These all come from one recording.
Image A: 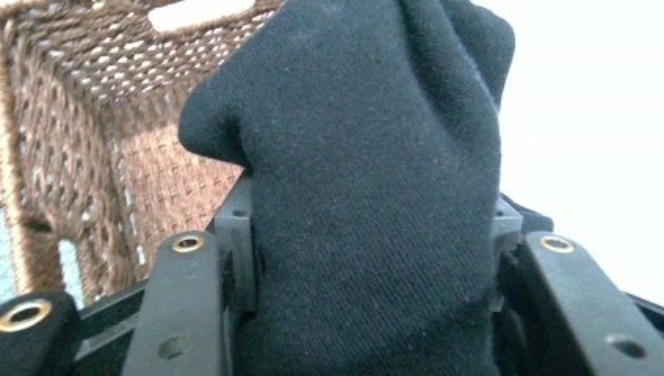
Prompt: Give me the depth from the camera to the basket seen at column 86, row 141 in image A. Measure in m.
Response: ~0.267 m

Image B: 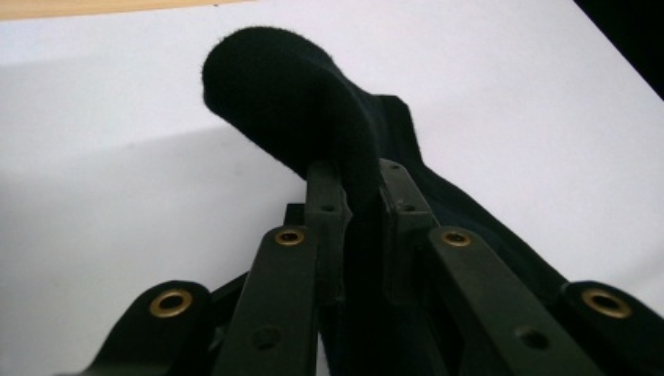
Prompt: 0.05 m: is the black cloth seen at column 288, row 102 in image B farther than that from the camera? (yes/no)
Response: Yes

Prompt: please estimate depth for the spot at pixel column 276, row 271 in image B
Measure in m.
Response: ~0.065 m

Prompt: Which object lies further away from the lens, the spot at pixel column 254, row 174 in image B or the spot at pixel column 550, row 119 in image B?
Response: The spot at pixel column 550, row 119 in image B

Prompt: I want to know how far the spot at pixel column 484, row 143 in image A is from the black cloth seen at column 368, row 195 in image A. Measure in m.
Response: ~0.029 m

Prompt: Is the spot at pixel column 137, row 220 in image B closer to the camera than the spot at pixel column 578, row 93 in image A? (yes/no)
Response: Yes

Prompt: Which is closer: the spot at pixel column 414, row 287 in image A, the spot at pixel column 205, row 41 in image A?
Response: The spot at pixel column 414, row 287 in image A

